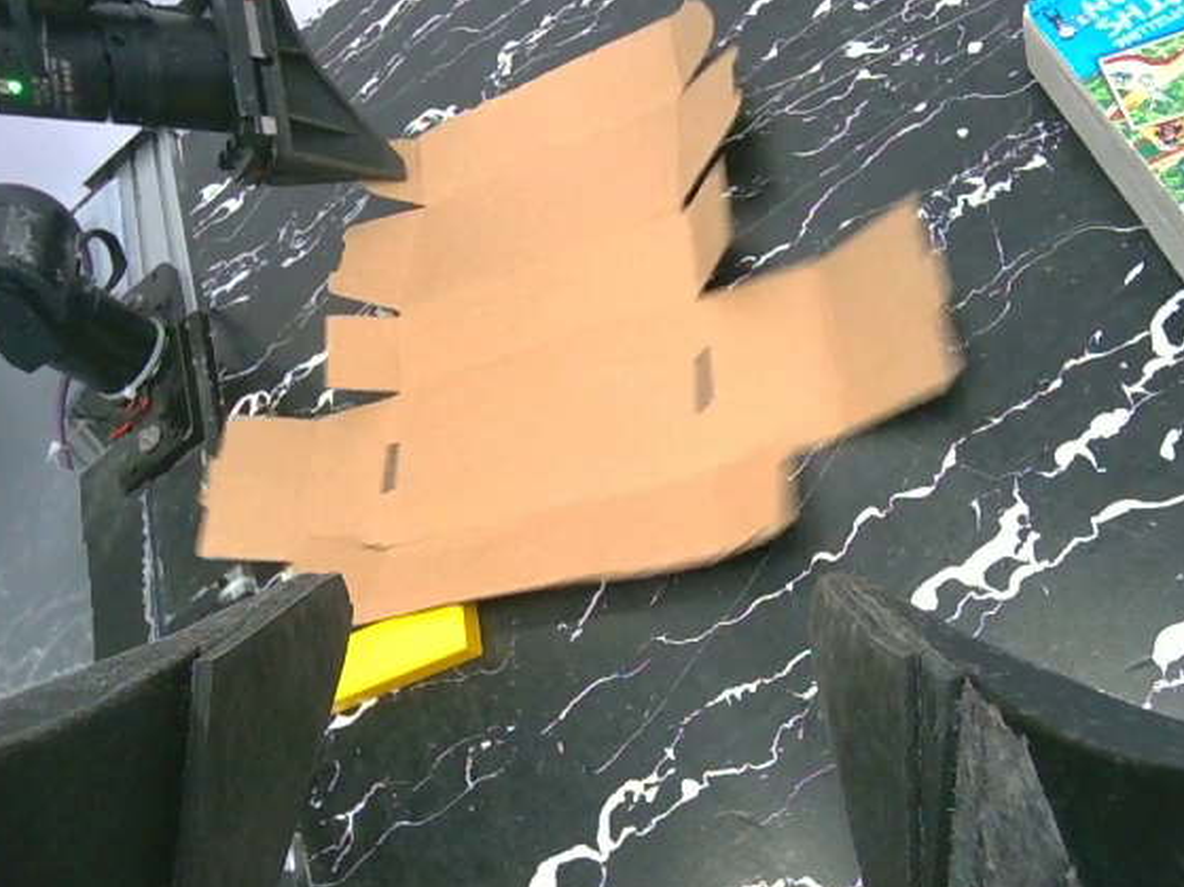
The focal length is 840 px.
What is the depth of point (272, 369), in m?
0.53
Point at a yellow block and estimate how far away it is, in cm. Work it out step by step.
Pixel: (392, 653)
Opposite edges: (390, 621), (414, 680)
Span in the image = √((414 - 390)² + (680 - 621)²) = 64 px
Physical span ≈ 2.9 cm
Distance from the camera = focal length · physical span / span in the image = 840 · 2.9 / 64 = 38.1 cm
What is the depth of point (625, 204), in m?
0.43
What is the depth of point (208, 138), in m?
0.70
